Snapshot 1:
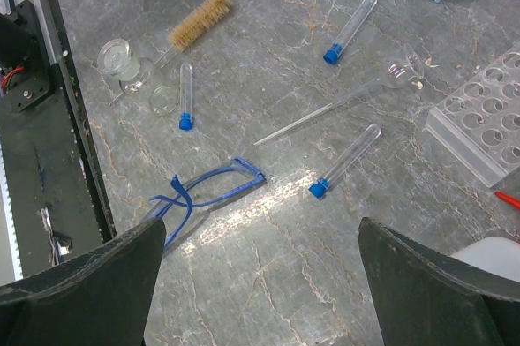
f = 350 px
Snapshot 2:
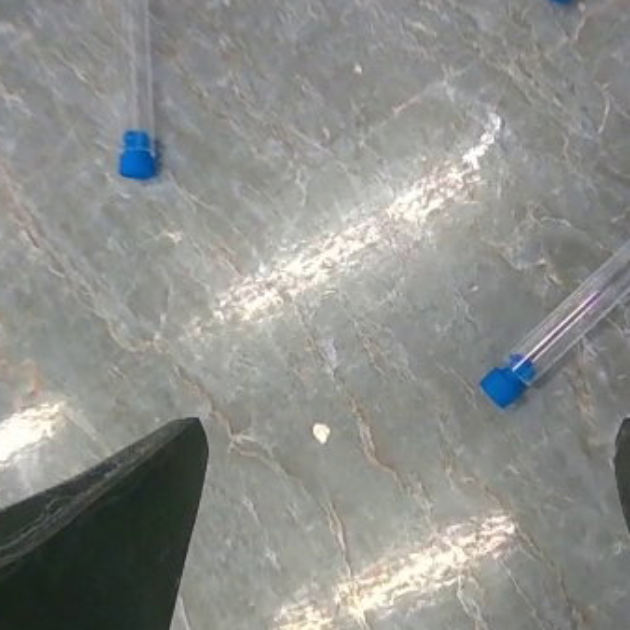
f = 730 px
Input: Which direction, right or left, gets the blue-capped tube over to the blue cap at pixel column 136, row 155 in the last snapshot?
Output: left
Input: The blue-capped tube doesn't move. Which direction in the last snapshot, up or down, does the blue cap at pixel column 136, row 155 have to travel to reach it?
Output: down
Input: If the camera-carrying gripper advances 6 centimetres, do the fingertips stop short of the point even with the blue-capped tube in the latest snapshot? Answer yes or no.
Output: yes
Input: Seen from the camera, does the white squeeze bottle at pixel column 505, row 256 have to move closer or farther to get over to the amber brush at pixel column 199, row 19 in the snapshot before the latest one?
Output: farther
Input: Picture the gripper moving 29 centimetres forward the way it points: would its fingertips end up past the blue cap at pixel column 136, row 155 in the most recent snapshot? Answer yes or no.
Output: yes
